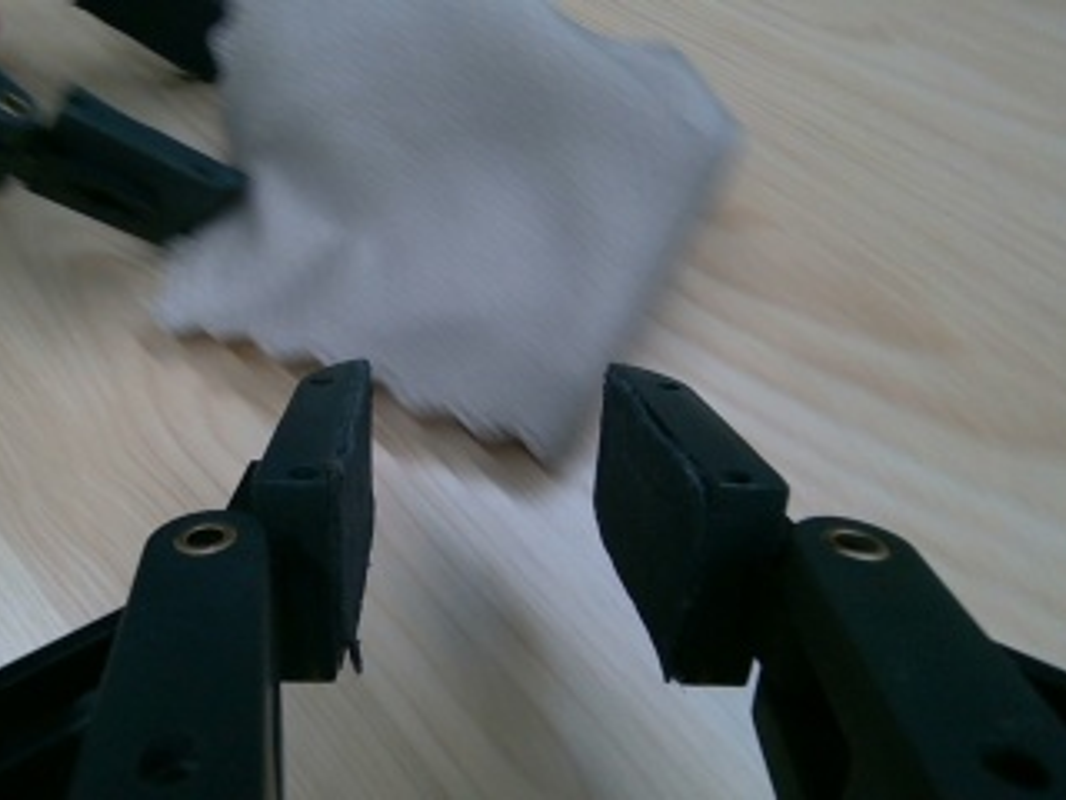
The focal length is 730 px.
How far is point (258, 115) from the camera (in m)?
0.155
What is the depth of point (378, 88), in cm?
14.6
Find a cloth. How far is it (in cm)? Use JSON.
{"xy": [481, 148], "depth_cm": 14.3}
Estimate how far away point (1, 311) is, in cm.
16.1
